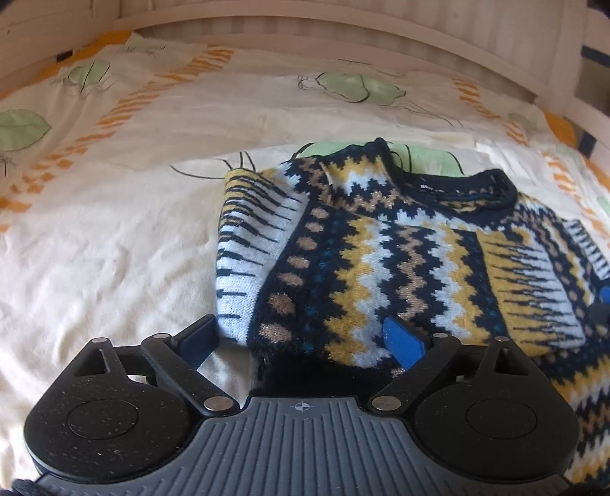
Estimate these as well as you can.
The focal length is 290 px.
Estimate, in the real 3D scene, the distance from the spot at pixel (263, 335) to the spot at pixel (426, 248). I need it in centimeters.

12.6 centimeters

Given 20 centimeters, is the spot at pixel (453, 138) nearer the camera than that?

No

What is the distance between the camera and the spot at pixel (426, 248)? I need it in centimeters.

18.1 centimeters

Which of the spot at pixel (356, 359) and the spot at pixel (481, 194) is at the front, depth-wise?

The spot at pixel (356, 359)

Where along the depth axis is the spot at pixel (357, 70), counting from the camera? I need it in centimeters.

74.4 centimeters

What distance is the spot at pixel (486, 376) from the camera at? I need it in centimeters.

6.4 centimeters

Let me know the depth of the spot at pixel (263, 335). I need it in centimeters.

11.8 centimeters

